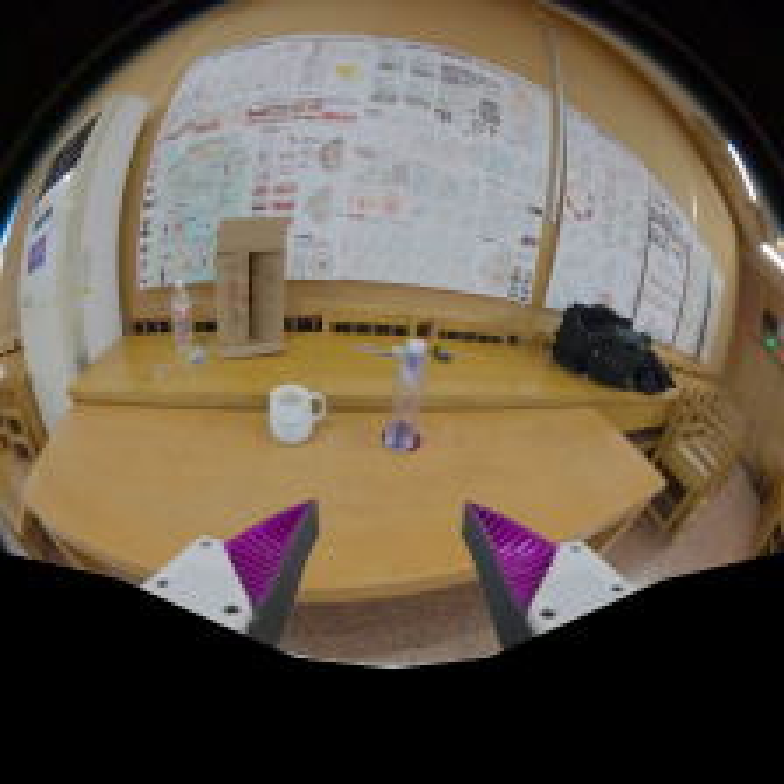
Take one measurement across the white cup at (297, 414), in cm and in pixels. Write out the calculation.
Real size ≈ 11.5 cm
Edge pixels: (297, 386), (297, 442)
Apparent size = 442 - 386 = 56 px
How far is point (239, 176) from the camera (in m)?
0.76
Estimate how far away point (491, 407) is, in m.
0.85
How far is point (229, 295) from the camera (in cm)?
79.0
